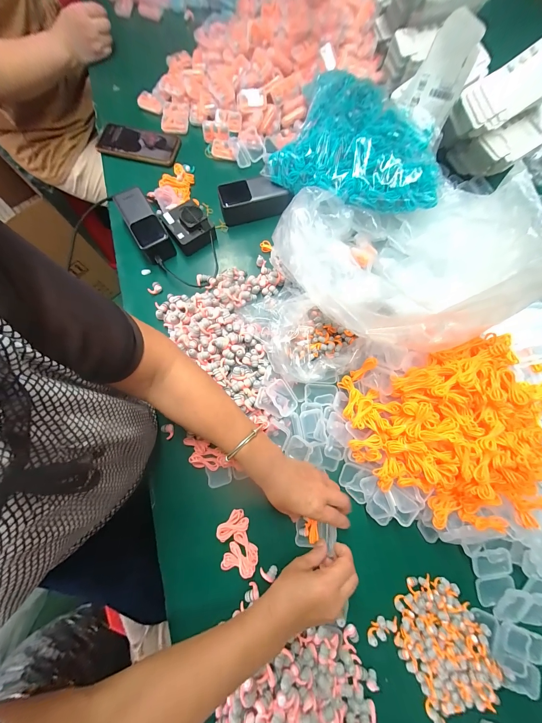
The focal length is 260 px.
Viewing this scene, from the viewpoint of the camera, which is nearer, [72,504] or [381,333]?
[72,504]

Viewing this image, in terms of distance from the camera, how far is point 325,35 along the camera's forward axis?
0.51m

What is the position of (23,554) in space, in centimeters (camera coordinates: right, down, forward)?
(-19.6, 15.3, 20.7)

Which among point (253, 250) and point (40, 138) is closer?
point (253, 250)

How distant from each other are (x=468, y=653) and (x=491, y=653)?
0.143 feet

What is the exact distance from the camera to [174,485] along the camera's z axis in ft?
1.44

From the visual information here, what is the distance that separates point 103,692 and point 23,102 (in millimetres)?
1134

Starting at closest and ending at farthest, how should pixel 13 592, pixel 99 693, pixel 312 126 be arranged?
1. pixel 13 592
2. pixel 99 693
3. pixel 312 126

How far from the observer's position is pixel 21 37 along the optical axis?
557 millimetres

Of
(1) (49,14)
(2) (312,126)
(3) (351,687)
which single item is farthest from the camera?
(1) (49,14)

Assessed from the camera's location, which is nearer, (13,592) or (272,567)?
(13,592)

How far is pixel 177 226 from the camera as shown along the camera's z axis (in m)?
0.47

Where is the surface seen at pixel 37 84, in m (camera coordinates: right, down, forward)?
(-0.568, -0.673, 0.635)

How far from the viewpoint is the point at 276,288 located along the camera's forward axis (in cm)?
48.0

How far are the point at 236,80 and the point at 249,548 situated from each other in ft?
2.71

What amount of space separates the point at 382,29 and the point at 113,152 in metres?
0.62

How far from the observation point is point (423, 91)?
45.1 centimetres

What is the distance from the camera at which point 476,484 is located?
0.32 meters

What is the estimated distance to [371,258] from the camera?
0.41 m

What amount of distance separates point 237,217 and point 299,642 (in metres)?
0.68

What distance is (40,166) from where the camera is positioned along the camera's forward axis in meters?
0.76

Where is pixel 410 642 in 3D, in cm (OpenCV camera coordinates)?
(19.5, 39.2, 36.4)

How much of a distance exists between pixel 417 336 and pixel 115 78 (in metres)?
0.86
